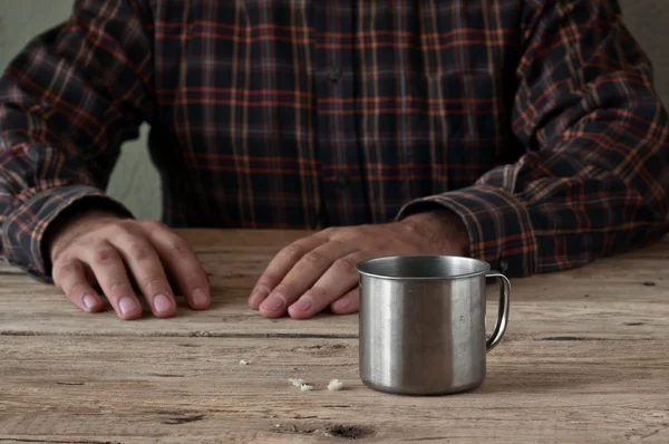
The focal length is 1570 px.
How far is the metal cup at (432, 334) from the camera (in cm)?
109.4
